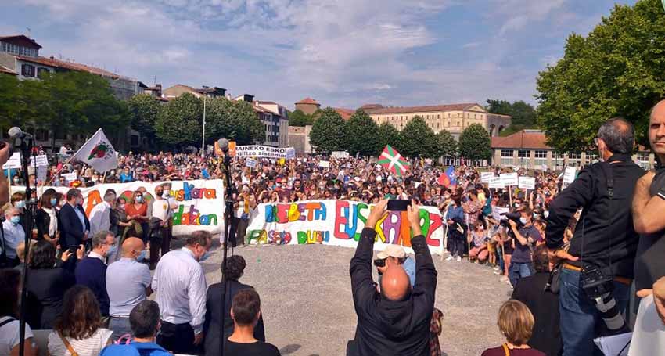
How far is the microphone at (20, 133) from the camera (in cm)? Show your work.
Edges: (8, 135), (32, 135)
Physical size across the line of sight ≈ 17.2 cm
Size in pixels = 32 − 8 = 24 px
Focal length ≈ 530 px
Distance = focal length × physical size ÷ size in pixels = 530 × 17.2 ÷ 24 = 379.8 cm
